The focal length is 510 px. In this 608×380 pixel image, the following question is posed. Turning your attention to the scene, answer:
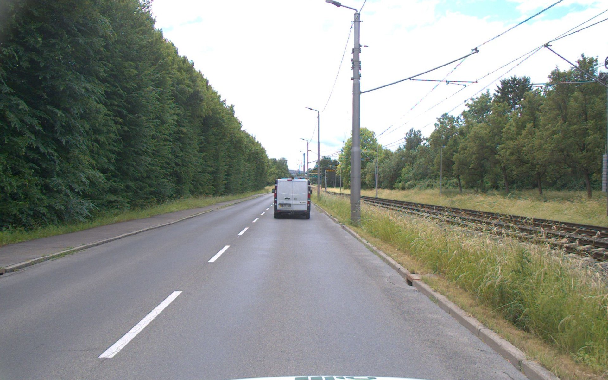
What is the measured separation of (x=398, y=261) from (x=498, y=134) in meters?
46.4

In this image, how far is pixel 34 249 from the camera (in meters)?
12.7

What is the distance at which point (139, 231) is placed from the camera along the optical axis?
18.5 meters

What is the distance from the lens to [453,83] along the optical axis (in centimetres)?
2195

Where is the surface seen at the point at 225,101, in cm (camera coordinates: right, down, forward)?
(-996, -979, 6135)

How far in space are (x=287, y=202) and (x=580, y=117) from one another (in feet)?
85.7

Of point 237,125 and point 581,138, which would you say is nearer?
point 581,138

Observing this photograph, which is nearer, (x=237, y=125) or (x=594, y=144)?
(x=594, y=144)

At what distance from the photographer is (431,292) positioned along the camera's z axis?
7.61m

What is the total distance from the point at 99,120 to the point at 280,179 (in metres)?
8.51

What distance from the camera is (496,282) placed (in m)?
6.47

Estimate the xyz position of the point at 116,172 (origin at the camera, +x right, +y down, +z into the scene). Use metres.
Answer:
(-9.53, -0.70, 25.31)

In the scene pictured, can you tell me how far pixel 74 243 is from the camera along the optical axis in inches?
556

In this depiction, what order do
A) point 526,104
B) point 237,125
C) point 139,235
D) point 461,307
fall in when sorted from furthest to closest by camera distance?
point 237,125
point 526,104
point 139,235
point 461,307

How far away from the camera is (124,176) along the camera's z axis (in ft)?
87.0

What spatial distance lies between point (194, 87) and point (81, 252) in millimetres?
32044

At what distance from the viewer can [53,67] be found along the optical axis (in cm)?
1707

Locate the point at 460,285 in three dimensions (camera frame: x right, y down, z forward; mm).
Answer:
(2370, 1459, 7979)

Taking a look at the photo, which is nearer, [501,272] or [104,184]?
[501,272]

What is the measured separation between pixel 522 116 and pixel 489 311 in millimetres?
45485

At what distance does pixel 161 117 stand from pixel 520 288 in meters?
29.2

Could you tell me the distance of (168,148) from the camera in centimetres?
3418

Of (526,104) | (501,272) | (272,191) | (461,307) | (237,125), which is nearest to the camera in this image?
(501,272)
